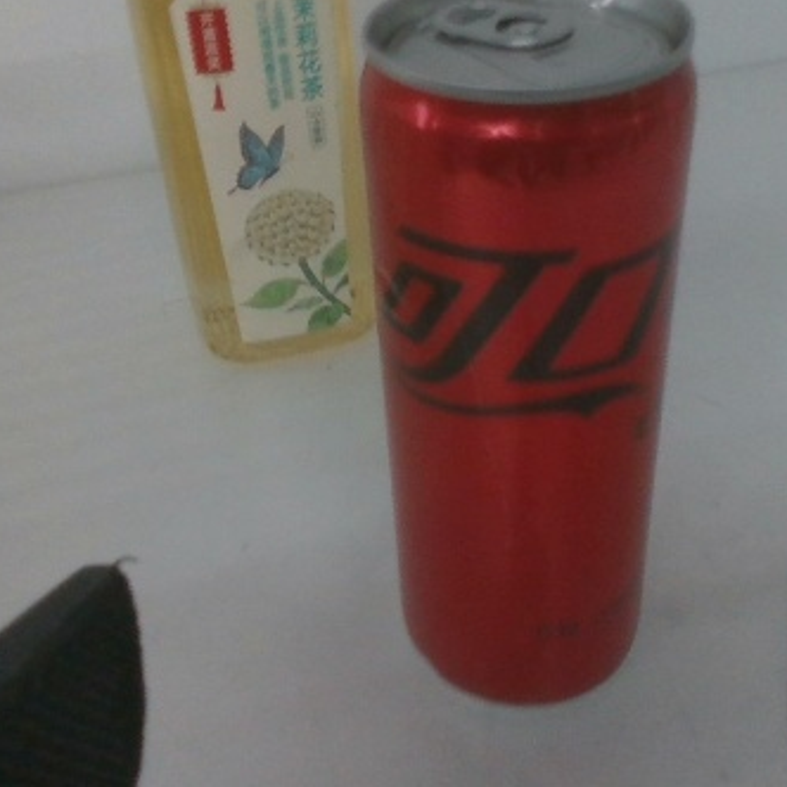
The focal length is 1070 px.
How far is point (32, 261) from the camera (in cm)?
41.6
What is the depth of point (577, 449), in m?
0.196
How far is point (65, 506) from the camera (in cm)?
30.1
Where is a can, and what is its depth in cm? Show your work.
Pixel: (529, 323)
Edge pixels: (380, 336), (667, 336)
Size in the image = 667 - 380 = 287 px
Actual size ≈ 5.2 cm
Depth = focal length · actual size / size in the image = 1070 · 5.2 / 287 = 19.4 cm
